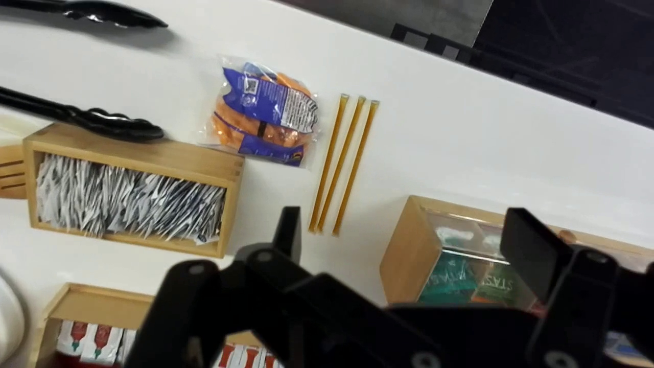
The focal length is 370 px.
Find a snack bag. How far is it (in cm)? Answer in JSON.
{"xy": [262, 123], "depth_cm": 34.8}
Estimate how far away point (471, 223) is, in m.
0.406
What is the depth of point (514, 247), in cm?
15.1
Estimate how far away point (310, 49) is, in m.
0.348
